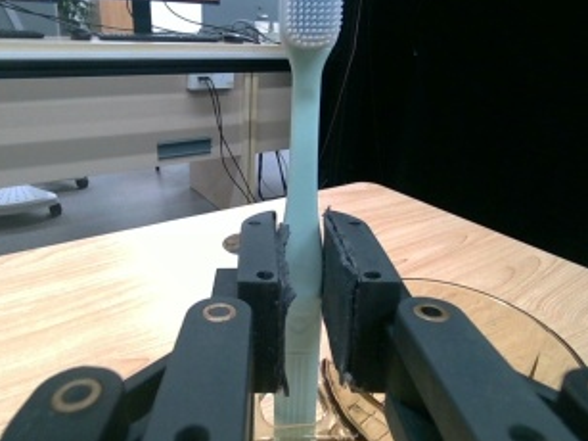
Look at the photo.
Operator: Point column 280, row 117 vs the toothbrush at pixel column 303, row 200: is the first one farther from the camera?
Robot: yes
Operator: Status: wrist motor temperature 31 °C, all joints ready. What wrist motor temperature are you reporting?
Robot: My wrist motor temperature is 31 °C.
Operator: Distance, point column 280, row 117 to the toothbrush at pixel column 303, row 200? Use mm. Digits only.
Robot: 1691
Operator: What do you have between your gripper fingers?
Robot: I have a pale blue-green toothbrush between my fingers.
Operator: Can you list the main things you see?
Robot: Toothbrush, gripper fingers, wooden table, clear round-edged item, desk, cables, dark curtain or backdrop
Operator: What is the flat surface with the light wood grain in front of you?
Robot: It is a wooden tabletop.
